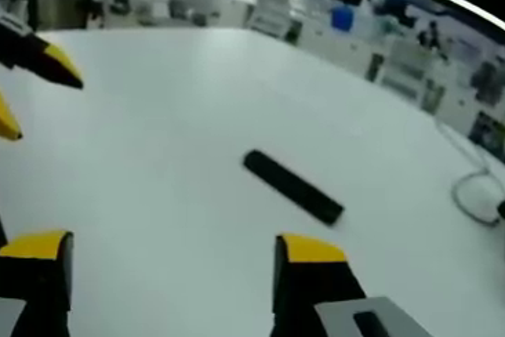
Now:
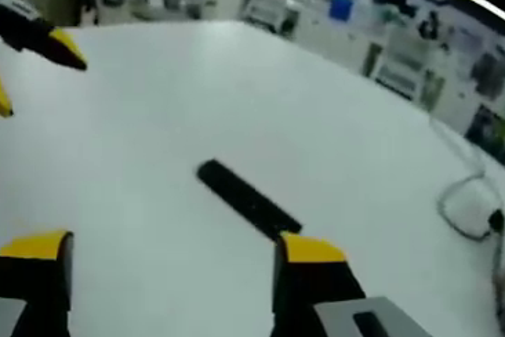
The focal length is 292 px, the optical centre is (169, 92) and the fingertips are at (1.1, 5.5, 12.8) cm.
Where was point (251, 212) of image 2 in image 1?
[297, 195]
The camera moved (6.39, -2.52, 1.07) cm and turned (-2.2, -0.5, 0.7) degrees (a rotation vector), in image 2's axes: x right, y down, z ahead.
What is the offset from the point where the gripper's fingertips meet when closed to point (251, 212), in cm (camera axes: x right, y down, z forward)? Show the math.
In image 1: (297, 195)
Lens distortion: too large to triangulate
Estimated depth ~ 30.1 cm
Right of the camera ~ 9.3 cm
Down from the camera ~ 13.5 cm
From the fingertips = (right, down, depth) - fingertips = (9.3, 13.5, 30.1) - (1.1, 5.5, 12.8) = (8.2, 8.0, 17.3) cm
Would closing now pinch that exact spot? no
